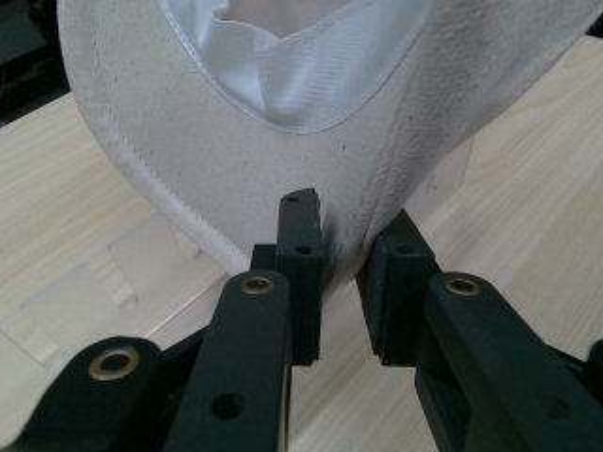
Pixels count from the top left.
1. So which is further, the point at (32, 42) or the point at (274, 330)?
The point at (32, 42).
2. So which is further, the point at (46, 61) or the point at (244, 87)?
The point at (46, 61).
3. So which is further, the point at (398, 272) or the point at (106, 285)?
The point at (106, 285).
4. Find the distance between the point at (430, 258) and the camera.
About 3.2 in.
